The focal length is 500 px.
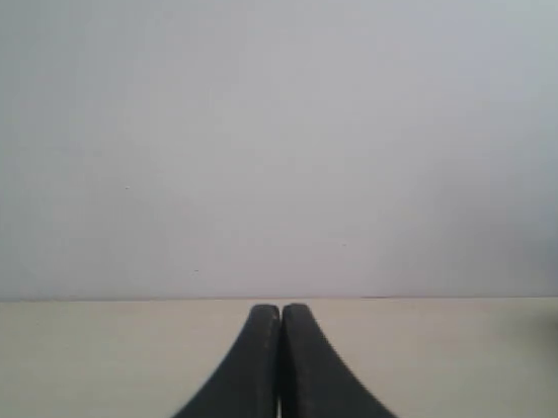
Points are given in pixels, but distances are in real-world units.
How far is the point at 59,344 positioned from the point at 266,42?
0.447 metres

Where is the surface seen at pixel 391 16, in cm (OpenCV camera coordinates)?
(13.7, -23.4, 60.8)

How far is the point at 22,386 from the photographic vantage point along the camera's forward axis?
20.75 inches

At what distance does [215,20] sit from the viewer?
0.614 metres

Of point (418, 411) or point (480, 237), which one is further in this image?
point (480, 237)

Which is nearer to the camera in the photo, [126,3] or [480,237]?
[126,3]

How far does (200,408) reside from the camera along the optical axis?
75mm

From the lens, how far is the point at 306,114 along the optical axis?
0.647 metres

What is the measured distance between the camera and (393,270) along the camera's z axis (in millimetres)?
712

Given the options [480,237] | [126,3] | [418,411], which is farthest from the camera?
[480,237]

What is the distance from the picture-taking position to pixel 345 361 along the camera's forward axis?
0.565 meters

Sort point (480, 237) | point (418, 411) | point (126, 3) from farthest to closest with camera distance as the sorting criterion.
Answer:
point (480, 237)
point (126, 3)
point (418, 411)

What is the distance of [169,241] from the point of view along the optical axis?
70.3 centimetres

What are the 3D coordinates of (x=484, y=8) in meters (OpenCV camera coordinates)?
(0.247, -0.241, 0.602)

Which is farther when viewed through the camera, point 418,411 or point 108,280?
point 108,280

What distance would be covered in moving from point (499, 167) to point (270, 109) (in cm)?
31.1

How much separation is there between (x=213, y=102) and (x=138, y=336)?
12.19 inches

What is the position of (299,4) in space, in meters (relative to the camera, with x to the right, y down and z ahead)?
(0.025, -0.249, 0.606)

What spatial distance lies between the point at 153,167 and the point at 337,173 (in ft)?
0.814

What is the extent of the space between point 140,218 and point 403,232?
0.366m

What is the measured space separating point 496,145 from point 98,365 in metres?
0.556

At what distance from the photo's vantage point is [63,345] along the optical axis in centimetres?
60.3

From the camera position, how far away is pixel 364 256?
27.79 inches
